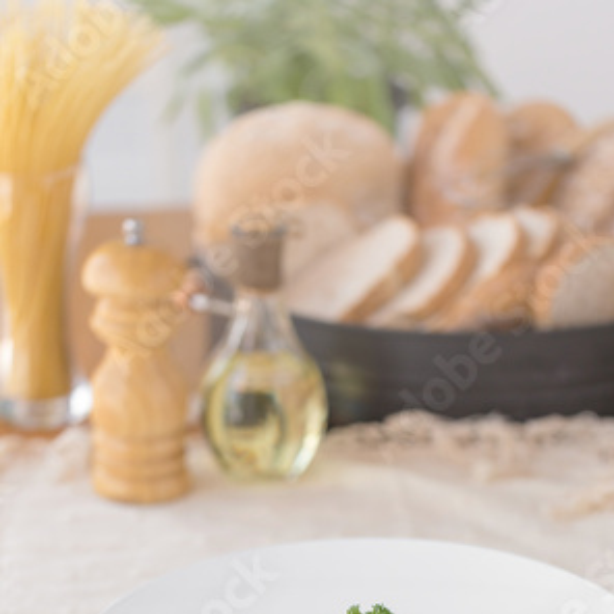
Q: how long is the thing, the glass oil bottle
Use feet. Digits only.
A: 0.5
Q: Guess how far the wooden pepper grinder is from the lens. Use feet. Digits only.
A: 3.9
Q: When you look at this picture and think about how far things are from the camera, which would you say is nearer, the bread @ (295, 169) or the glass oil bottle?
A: glass oil bottle
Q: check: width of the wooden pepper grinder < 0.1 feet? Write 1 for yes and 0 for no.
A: 0
